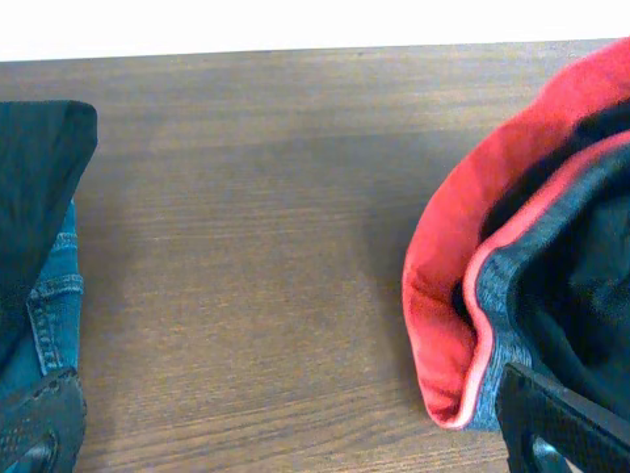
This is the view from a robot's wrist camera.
Work out whether the spot at (428, 348) or the spot at (202, 57) is the more distant one.
(a) the spot at (202, 57)
(b) the spot at (428, 348)
-> (a) the spot at (202, 57)
Could you estimate how far the spot at (495, 95) is from the camera?
(a) 48.6 cm
(b) 80.3 cm
-> (a) 48.6 cm
The spot at (431, 97) nearer to the lens than the spot at (316, 191)?
(a) No
(b) Yes
-> (a) No
Checking: how far is the spot at (89, 187) from my camera right now?
(a) 36.3 cm
(b) 163.0 cm
(c) 76.9 cm
-> (a) 36.3 cm
How far is the spot at (89, 247) from me, looking through this camera?
(a) 19.8 cm
(b) 33.1 cm
-> (b) 33.1 cm
